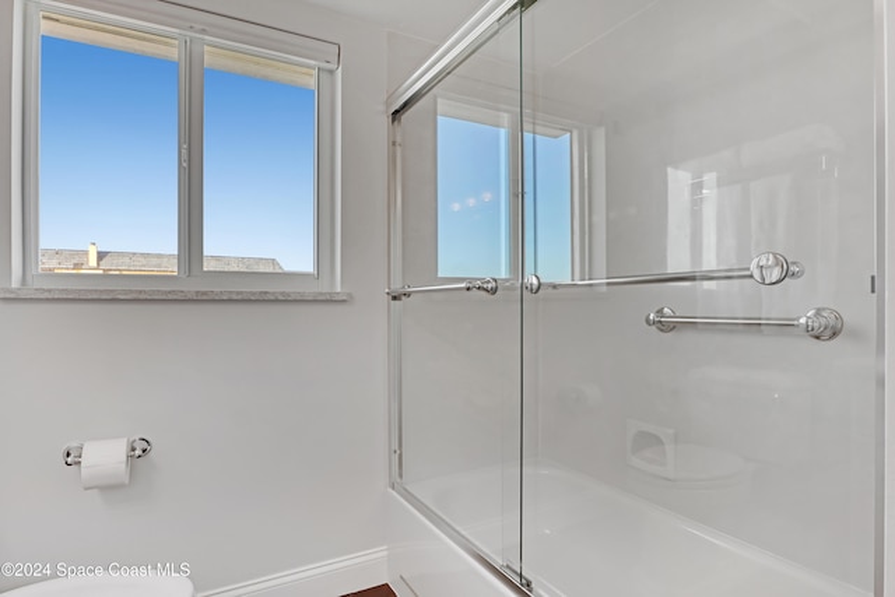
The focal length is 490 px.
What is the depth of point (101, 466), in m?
1.435
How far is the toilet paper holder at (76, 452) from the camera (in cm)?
147.9
